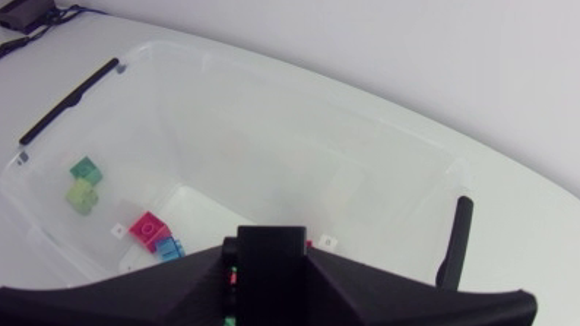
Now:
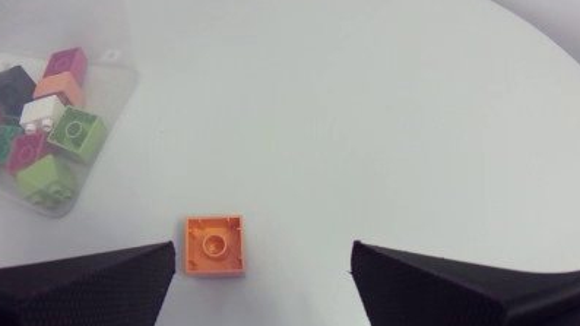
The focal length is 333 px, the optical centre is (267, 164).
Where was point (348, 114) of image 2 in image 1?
hidden
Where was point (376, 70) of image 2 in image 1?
[507, 284]
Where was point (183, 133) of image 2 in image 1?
out of view
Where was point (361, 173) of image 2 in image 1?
out of view
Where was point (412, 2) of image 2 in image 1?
[532, 212]
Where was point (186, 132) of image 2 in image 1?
out of view
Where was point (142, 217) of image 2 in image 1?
out of view
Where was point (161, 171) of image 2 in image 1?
out of view
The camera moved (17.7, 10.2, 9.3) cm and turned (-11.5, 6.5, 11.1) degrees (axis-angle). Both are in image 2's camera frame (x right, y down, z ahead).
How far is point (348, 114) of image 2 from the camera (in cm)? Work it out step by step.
Match in image 1: hidden, so can't triangulate
Depth ~ 24.0 cm
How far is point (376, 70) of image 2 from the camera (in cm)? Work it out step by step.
Match in image 1: (507, 284)
Lens distortion: too large to triangulate
Depth ~ 26.1 cm
